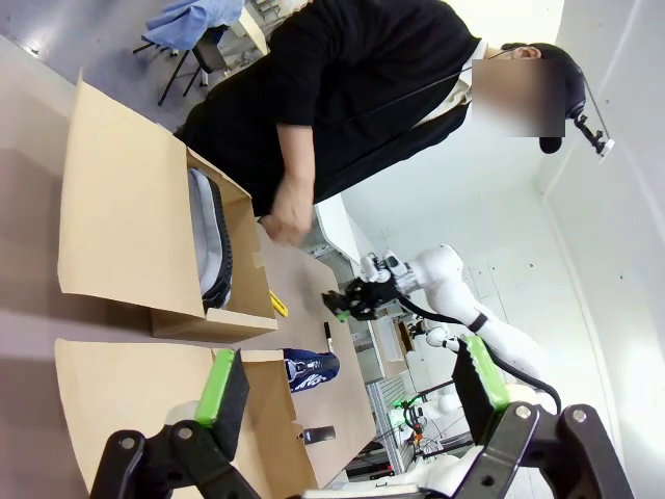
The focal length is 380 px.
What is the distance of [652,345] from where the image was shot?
6.851 feet

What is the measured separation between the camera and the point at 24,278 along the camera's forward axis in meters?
0.271

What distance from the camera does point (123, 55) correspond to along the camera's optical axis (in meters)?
1.698

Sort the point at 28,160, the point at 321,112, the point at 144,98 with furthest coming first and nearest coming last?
1. the point at 144,98
2. the point at 321,112
3. the point at 28,160

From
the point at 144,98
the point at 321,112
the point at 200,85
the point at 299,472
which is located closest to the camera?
the point at 299,472

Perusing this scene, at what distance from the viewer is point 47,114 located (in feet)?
1.107

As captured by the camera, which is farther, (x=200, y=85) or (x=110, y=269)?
(x=200, y=85)

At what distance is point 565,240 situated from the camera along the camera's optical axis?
3253 millimetres

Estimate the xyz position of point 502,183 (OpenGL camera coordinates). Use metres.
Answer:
(1.743, 0.733, -3.560)

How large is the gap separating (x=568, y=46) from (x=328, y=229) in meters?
2.531

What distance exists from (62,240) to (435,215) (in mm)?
3895

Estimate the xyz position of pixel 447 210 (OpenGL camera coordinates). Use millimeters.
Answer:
(1215, 471, -3849)

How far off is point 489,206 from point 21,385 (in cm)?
403.8

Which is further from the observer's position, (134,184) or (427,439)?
(427,439)

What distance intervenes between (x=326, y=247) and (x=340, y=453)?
100.2 centimetres

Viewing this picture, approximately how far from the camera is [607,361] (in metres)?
2.715

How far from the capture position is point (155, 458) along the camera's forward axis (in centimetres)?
8.3

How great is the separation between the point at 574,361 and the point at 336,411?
3.017 meters

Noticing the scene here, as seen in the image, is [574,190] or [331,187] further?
[574,190]

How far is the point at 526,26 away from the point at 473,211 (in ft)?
6.557

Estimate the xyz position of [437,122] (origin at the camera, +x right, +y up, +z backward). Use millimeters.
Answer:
(233, 292, -775)

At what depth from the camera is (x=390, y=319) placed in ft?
8.252

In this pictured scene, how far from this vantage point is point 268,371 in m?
0.556
